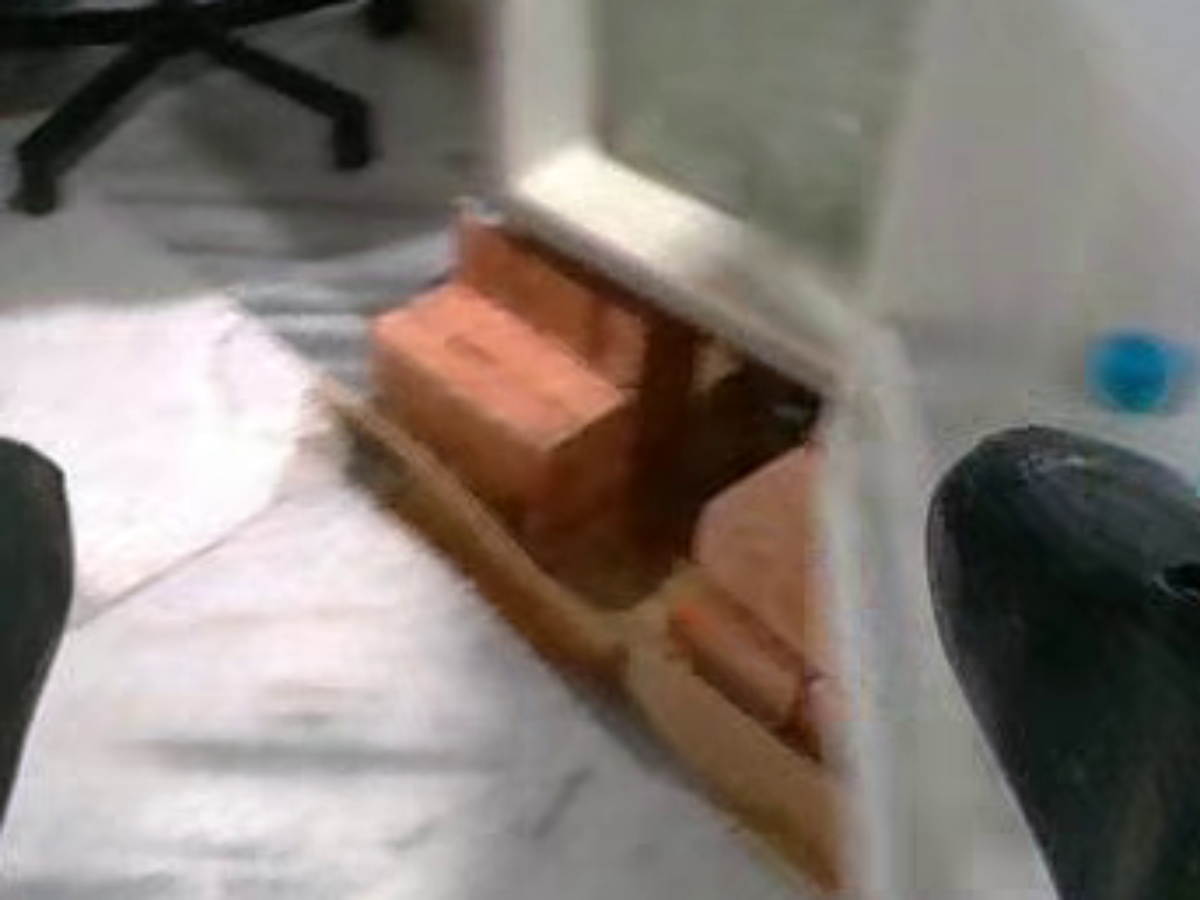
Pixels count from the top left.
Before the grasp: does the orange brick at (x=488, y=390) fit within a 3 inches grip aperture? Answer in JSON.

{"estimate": false}

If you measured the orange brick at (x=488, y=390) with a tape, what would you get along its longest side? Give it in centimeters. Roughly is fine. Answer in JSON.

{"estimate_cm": 22}

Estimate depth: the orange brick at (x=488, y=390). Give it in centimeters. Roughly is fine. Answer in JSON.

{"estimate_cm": 105}

